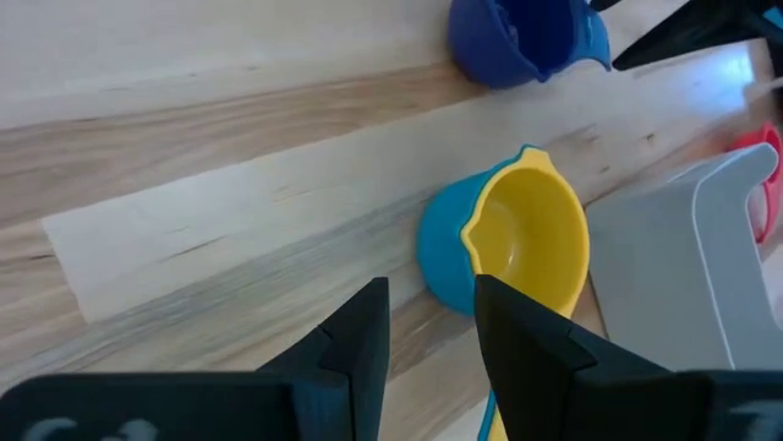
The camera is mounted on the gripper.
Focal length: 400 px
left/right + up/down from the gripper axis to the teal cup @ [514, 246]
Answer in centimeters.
The gripper should go 6.3 centimeters to the right and 4.1 centimeters down.
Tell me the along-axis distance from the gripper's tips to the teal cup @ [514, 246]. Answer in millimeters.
I'd say 128 millimeters.
